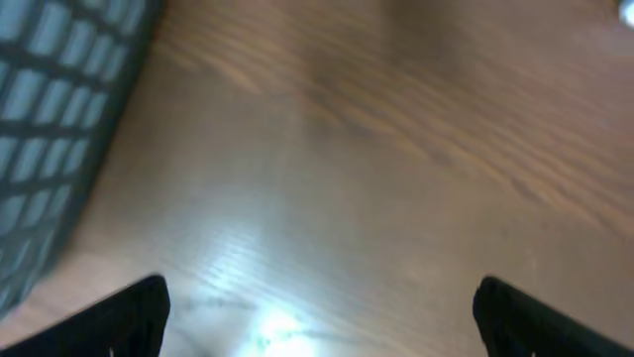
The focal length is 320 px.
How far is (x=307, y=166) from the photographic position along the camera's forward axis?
288 mm

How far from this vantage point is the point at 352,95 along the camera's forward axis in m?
0.286

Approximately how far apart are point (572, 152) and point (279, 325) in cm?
31.8

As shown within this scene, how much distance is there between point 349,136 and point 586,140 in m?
0.226

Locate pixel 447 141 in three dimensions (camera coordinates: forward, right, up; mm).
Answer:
(293, 117, 35)

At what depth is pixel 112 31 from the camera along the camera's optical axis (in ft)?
0.699

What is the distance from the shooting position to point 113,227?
0.928 feet

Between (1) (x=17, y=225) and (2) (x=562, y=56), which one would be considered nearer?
(1) (x=17, y=225)

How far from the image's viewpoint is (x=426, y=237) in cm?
29.7

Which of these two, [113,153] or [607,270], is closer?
[113,153]

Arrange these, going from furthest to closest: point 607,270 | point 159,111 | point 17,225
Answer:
point 607,270 → point 159,111 → point 17,225

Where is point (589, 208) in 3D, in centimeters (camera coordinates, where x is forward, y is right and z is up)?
(30.4, 25.9, -2.8)

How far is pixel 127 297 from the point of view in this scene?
0.254 ft

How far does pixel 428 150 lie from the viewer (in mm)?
292

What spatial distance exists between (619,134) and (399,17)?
23.6 cm

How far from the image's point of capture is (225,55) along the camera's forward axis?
27.8 cm

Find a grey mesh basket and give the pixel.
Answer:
[50,118]

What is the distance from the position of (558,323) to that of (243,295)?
26.7cm
